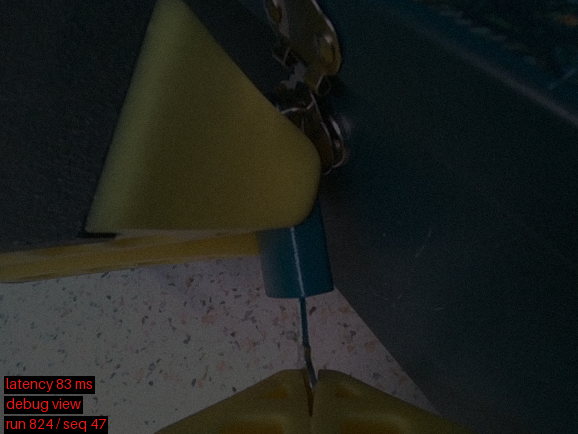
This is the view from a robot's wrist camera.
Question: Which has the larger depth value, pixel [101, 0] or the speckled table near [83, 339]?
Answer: speckled table near [83, 339]

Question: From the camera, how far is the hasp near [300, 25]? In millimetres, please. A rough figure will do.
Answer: 72

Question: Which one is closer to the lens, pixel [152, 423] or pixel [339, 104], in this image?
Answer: pixel [339, 104]

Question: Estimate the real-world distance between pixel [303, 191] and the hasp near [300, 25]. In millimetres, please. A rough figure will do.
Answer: 27

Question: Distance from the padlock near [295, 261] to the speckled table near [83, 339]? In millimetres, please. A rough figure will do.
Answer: 148

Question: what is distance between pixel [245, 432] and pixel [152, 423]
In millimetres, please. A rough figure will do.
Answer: 107

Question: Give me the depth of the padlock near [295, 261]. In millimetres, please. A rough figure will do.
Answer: 82

